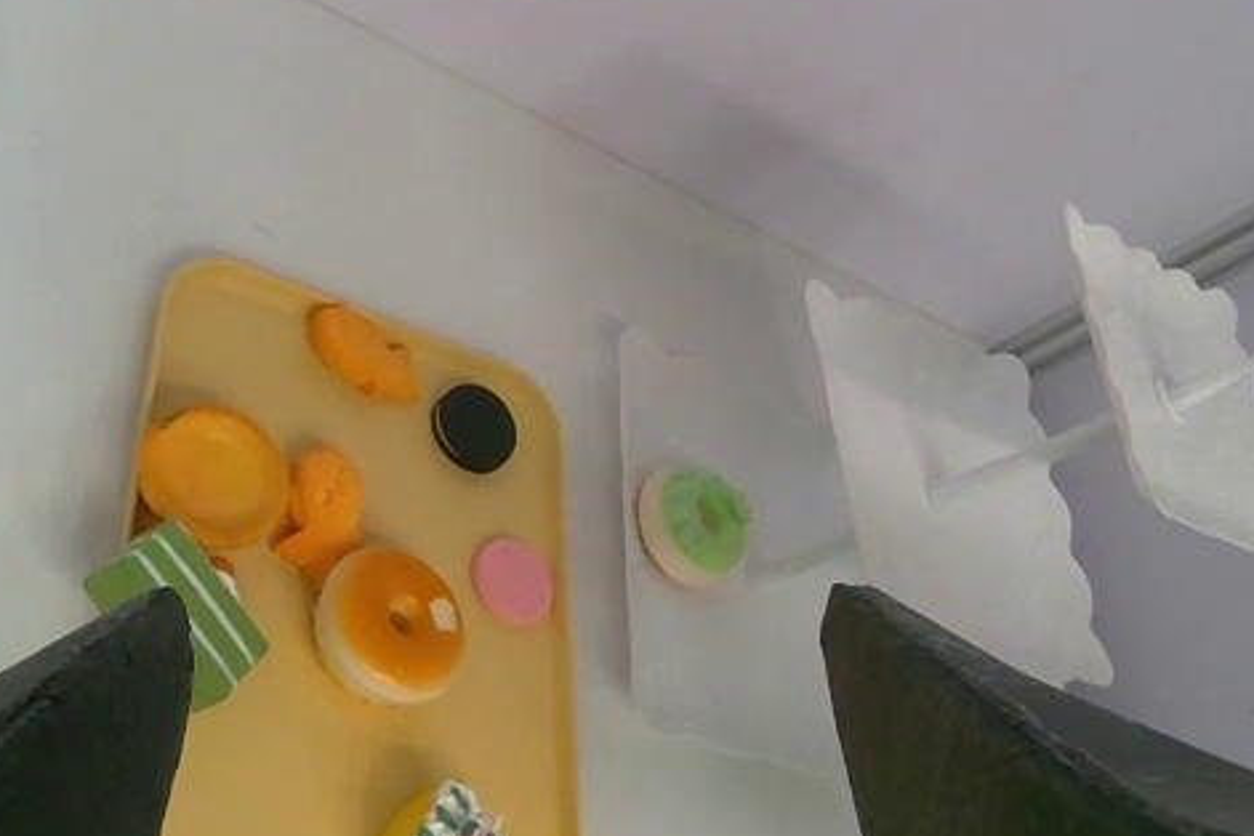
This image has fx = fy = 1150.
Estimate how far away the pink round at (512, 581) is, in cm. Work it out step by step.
Physical span ≈ 4.3 cm
Opposite edges: (512, 539), (512, 624)
Span in pixels = 624 − 539 = 85 px
Depth = focal length × physical span / span in pixels = 1150 × 4.3 / 85 = 58.2 cm
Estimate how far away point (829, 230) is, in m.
0.880
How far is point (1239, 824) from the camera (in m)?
0.073
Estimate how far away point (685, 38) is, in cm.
70.4
